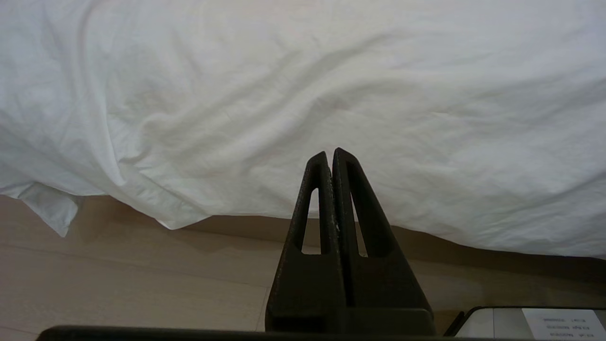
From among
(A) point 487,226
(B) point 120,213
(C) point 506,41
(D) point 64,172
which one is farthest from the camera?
(B) point 120,213

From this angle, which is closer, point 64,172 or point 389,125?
point 389,125

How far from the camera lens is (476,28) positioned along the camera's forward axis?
0.351m

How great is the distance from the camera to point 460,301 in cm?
71.7

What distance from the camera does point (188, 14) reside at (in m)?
0.429

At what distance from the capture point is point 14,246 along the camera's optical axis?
903mm

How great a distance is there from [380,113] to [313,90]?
8.7 cm

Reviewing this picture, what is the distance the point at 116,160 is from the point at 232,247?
45.1 centimetres

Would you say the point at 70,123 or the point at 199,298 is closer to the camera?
the point at 70,123

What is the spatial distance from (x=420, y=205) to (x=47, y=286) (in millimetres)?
954

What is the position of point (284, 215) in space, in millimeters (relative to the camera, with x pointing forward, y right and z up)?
(478, -29, -62)

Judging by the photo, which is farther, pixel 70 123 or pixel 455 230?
pixel 70 123

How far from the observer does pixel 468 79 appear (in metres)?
0.346

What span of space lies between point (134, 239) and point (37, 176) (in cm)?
35.8

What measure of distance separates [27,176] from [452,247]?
0.954 m

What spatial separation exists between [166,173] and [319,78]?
277 millimetres

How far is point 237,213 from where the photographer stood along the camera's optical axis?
47.9cm

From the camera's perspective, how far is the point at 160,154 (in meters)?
0.468

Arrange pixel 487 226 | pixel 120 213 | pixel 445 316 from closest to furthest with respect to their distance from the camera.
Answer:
pixel 487 226 → pixel 445 316 → pixel 120 213

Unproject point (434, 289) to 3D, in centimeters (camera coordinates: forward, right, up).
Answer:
(73.8, 31.0, -27.3)

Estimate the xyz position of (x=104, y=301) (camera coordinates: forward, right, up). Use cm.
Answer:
(77.2, -49.8, -31.7)

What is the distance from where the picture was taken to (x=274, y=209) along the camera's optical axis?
1.532 ft

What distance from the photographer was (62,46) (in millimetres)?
453
